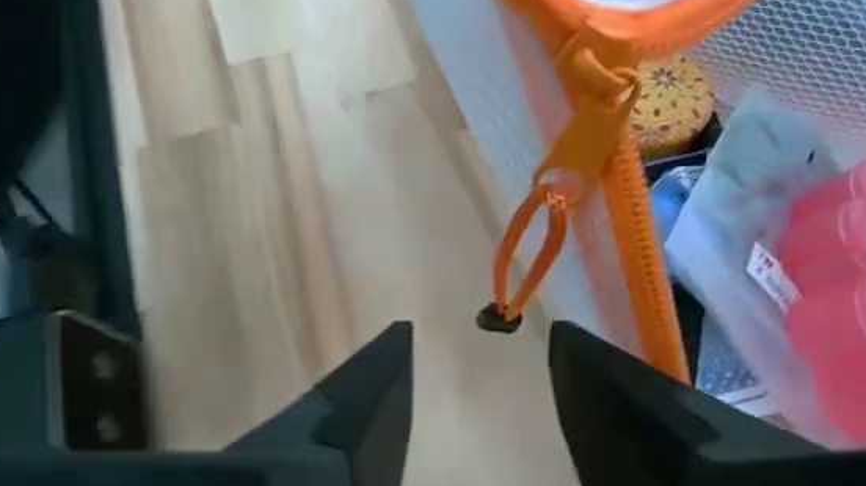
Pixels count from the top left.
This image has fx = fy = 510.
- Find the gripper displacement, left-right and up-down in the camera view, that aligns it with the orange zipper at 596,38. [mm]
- 12 millimeters to the right, 59 millimeters up
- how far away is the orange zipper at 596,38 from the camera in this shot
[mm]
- approximately 70 millimeters
